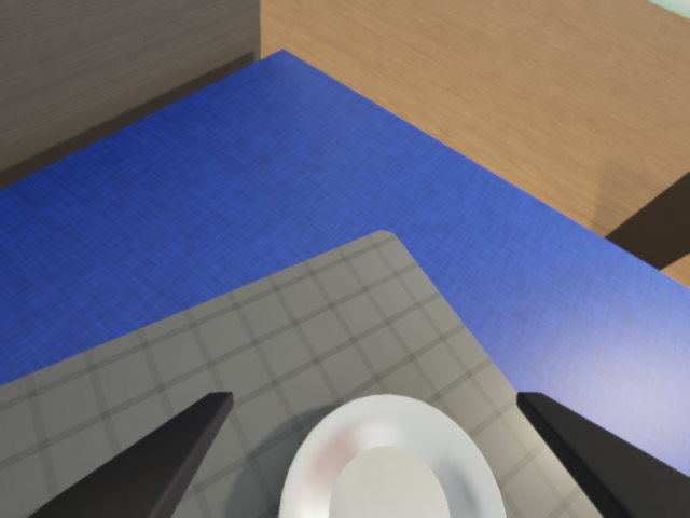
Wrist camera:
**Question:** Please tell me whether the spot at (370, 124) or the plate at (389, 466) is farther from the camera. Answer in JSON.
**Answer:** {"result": "spot at (370, 124)"}

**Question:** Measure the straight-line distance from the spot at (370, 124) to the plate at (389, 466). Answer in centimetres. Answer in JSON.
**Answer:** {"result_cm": 41.5}

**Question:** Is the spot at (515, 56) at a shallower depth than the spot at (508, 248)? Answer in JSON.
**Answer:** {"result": false}

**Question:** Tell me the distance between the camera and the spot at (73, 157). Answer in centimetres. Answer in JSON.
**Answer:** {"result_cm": 39.9}

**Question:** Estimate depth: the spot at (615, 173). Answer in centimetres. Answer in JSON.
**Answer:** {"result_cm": 173.3}

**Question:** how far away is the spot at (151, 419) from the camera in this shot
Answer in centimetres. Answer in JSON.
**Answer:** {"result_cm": 28.1}

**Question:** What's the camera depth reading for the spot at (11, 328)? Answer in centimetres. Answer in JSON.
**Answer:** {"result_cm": 29.7}

